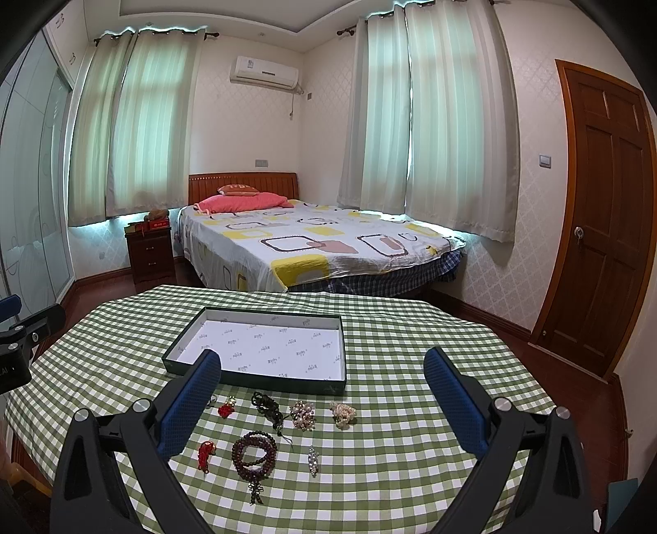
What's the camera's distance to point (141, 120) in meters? 1.61
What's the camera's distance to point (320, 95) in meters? 2.39
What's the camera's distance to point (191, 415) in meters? 0.08
